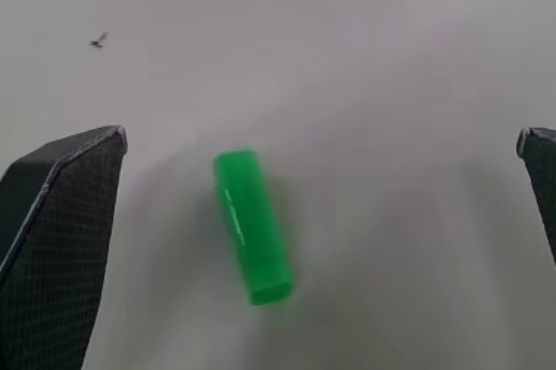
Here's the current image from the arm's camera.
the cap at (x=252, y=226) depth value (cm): 12.3
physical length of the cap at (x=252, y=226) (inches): 1.4
